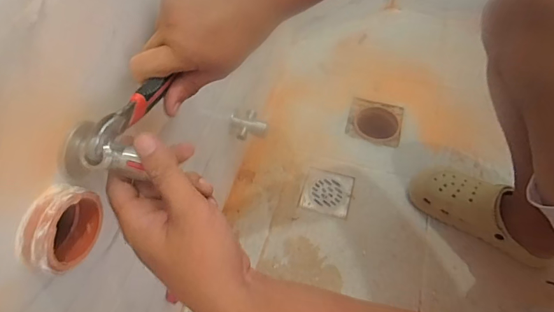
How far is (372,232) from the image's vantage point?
0.76 meters

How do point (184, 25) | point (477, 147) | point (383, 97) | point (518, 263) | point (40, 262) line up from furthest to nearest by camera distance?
point (383, 97) > point (477, 147) > point (518, 263) > point (184, 25) > point (40, 262)

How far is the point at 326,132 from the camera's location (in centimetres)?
91.5

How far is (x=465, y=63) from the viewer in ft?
3.33

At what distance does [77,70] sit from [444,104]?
2.939 feet

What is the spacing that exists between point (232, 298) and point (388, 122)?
2.430 ft

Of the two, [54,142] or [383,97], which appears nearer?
[54,142]

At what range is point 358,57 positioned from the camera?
1.06 m

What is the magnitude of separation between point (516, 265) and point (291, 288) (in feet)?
1.95

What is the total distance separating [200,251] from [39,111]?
0.14 metres

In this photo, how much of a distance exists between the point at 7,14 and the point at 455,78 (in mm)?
1021

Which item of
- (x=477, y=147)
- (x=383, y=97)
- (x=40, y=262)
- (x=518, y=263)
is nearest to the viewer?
(x=40, y=262)

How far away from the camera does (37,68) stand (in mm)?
241

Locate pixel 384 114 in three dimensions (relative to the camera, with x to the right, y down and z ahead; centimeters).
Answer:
(26.2, -10.2, 92.2)

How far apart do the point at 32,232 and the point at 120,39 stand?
0.533ft

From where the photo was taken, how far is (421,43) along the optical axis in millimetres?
1065

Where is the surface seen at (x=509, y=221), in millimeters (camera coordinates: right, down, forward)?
(418, 119, 680)

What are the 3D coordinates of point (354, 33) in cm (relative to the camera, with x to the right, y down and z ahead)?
(22.1, -35.1, 108.0)

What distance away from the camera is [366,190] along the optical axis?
2.669 ft

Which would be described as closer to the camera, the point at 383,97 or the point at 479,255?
the point at 479,255

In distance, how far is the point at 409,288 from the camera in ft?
2.26

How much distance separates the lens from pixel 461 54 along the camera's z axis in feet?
3.37
